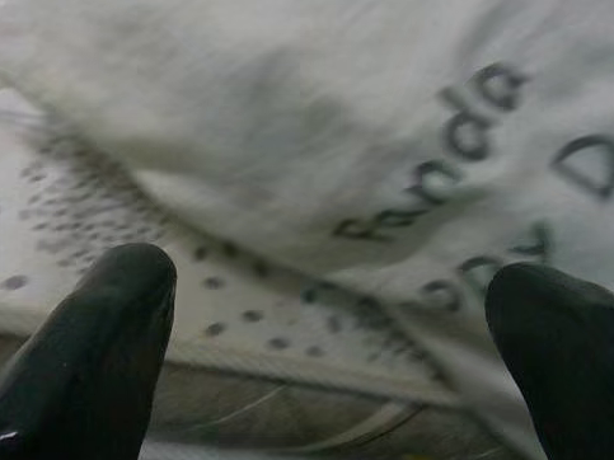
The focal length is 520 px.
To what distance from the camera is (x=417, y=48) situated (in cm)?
16.5

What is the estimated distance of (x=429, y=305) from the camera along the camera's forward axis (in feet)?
0.678

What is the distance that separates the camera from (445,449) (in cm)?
27.8

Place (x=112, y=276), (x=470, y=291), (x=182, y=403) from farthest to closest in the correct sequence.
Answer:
(x=182, y=403) > (x=470, y=291) > (x=112, y=276)

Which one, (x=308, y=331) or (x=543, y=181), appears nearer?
(x=543, y=181)

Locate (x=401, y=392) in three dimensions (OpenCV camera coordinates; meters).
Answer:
(0.046, 0.080, 0.251)

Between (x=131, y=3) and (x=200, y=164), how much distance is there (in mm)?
59

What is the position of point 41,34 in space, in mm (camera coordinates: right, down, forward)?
(-97, -71, 189)

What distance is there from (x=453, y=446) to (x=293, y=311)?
12.0 centimetres

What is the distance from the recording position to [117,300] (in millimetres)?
75

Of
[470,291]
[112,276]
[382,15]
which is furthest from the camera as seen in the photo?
[470,291]

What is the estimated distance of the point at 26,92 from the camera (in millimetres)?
198

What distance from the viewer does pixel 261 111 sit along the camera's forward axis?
0.176 metres

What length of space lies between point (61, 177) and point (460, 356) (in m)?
0.195

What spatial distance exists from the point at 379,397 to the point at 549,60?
0.165 m

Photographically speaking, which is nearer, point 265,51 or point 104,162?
point 265,51

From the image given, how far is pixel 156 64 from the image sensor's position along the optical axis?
18.0 cm

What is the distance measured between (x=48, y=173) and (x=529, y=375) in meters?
0.219

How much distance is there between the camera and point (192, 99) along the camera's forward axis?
0.181 meters

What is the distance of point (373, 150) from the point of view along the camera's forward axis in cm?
17.2

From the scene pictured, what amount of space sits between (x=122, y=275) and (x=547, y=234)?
143 mm

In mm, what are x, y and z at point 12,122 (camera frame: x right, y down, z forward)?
(-137, -50, 239)
